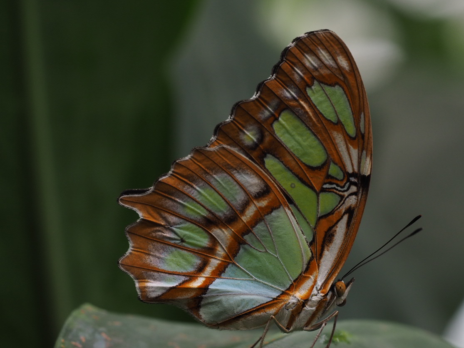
range point (264, 251) to the butterfly at (262, 203): 0.9 cm
range point (95, 266) to point (34, 320): 1.9 cm
the butterfly at (262, 203) distance from viewpoint: 14.6 cm
point (34, 320) camera distance: 16.9 cm
range to point (310, 103): 14.6 cm
estimated depth of point (264, 251): 14.8 cm
